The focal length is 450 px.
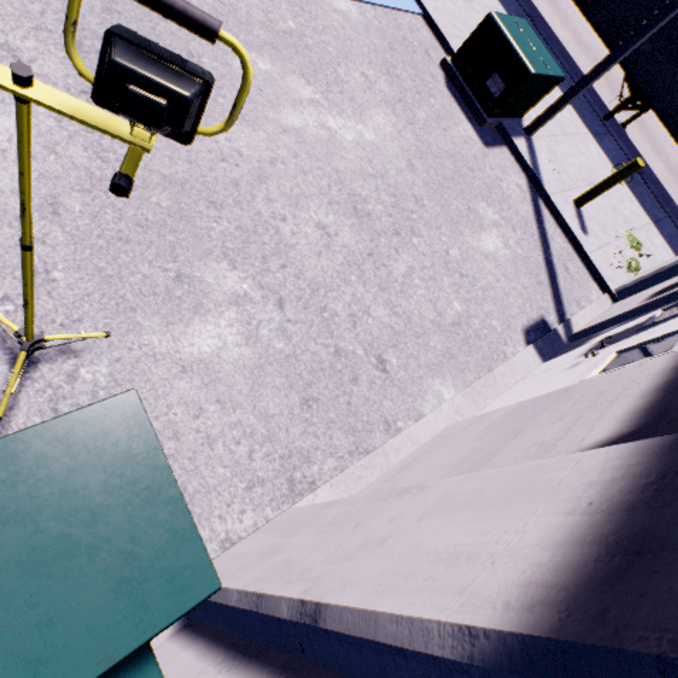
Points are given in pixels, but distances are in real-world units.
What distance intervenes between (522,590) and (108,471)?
148cm

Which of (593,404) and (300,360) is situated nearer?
(593,404)

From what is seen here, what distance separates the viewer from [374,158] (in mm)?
6113

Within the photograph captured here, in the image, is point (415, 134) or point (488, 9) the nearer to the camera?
point (415, 134)

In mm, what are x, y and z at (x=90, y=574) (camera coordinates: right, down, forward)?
(-879, 828, 1628)

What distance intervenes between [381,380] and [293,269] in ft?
4.78

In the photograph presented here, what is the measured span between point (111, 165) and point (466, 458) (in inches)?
153

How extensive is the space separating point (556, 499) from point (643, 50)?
1313 centimetres

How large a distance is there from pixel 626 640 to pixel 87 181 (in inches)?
175

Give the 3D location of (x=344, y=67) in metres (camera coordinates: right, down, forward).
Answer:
(0.08, -4.07, 6.60)

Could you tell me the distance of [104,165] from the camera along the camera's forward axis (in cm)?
397

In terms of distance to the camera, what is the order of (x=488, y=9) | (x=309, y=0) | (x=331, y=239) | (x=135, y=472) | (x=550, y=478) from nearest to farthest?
1. (x=550, y=478)
2. (x=135, y=472)
3. (x=331, y=239)
4. (x=309, y=0)
5. (x=488, y=9)

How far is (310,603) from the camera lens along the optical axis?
65.9 inches

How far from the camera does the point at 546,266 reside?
7.40 m

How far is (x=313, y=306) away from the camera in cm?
461

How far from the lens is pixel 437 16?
344 inches

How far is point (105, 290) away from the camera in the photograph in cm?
358

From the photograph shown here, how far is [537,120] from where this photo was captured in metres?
8.46

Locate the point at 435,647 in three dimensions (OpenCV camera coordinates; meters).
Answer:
(0.23, 0.73, 1.13)

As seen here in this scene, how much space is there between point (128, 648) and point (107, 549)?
333 mm

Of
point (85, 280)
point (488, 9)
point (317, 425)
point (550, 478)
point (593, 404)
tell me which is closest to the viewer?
point (550, 478)

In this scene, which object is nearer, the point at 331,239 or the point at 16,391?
the point at 16,391

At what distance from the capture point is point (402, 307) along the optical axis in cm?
529
